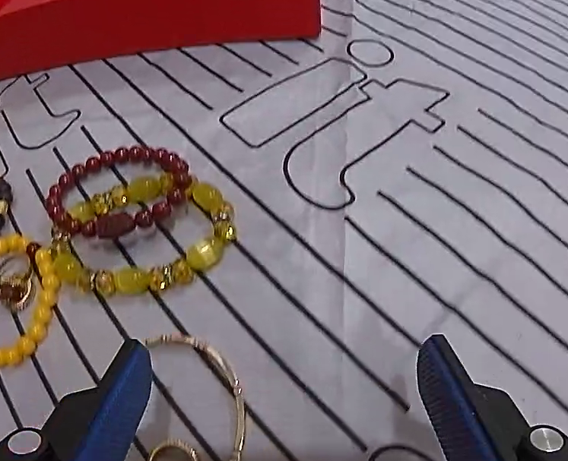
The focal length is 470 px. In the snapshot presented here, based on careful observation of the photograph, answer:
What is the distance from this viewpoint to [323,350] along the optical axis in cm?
15.5

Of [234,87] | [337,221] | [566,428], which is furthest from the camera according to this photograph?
[234,87]

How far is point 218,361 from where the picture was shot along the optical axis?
15.4cm

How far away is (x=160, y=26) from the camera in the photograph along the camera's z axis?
249 mm

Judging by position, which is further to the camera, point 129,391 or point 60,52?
point 60,52

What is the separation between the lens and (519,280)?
0.160 m

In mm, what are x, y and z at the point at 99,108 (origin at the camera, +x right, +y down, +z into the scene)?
(-102, -67, 239)

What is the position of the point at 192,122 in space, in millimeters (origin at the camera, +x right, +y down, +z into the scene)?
(-45, -53, 224)

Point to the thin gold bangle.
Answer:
[204, 416]

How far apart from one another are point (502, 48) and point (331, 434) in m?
0.231

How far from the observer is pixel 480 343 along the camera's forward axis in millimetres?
149

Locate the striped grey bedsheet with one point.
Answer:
(509, 250)

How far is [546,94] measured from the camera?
216mm

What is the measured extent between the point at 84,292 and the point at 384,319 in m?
0.117

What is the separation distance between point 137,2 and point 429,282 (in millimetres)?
212

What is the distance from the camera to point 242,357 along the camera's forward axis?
0.512ft

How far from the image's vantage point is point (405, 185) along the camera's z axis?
190 mm

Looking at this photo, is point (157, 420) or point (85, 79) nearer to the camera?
point (157, 420)

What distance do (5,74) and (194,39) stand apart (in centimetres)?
14.2
